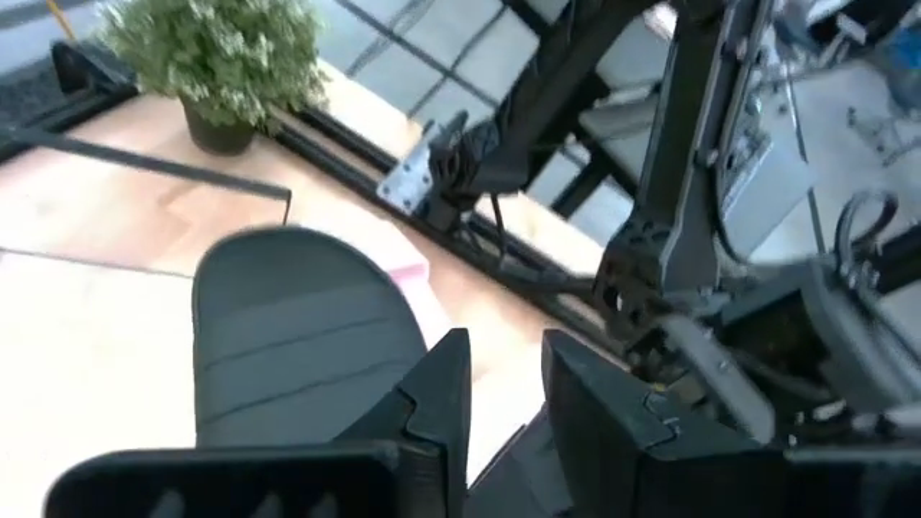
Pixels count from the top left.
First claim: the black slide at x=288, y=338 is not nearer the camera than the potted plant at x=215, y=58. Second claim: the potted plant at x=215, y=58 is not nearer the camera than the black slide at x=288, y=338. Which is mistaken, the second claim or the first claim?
the first claim
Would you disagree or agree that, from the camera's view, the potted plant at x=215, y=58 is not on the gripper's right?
agree
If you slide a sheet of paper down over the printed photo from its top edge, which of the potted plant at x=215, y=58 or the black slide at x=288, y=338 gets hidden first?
the potted plant
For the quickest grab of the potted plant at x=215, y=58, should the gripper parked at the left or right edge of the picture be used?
left
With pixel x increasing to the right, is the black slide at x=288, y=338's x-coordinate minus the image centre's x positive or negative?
negative
